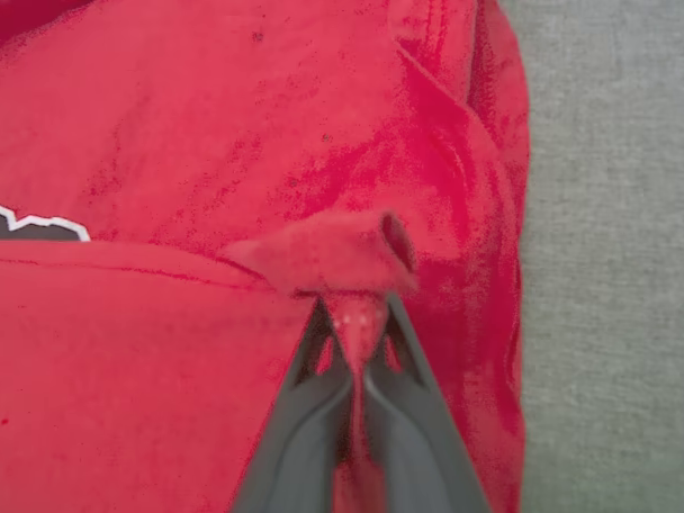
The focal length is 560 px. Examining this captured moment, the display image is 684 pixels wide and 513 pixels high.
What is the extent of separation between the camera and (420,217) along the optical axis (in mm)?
157

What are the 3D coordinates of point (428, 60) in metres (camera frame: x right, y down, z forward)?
(0.025, -0.058, 0.162)

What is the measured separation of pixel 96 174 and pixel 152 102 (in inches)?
1.39

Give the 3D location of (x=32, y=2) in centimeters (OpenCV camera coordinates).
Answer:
(-13.7, -11.3, 24.5)

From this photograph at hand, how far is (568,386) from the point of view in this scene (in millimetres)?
137

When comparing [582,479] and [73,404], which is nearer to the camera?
[582,479]

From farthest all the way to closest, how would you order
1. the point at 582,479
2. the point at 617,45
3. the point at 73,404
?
the point at 617,45, the point at 73,404, the point at 582,479

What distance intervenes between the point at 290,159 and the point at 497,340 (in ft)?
0.289

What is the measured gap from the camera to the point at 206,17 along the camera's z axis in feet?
0.741

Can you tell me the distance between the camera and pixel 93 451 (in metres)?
0.151

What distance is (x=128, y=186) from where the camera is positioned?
0.193m

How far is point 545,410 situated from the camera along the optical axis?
0.136m

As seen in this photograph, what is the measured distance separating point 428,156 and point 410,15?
0.140 feet

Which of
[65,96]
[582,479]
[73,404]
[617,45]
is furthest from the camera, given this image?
[65,96]

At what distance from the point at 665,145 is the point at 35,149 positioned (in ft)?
0.722

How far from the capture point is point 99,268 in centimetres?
15.9

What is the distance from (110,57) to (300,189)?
119mm

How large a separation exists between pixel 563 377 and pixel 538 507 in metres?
0.032

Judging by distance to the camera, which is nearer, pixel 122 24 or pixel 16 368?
pixel 16 368

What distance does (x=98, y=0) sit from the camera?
255 millimetres

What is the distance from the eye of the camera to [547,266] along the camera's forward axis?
0.151 m

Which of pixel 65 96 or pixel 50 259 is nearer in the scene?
pixel 50 259

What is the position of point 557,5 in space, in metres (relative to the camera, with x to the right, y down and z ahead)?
(0.079, -0.092, 0.200)
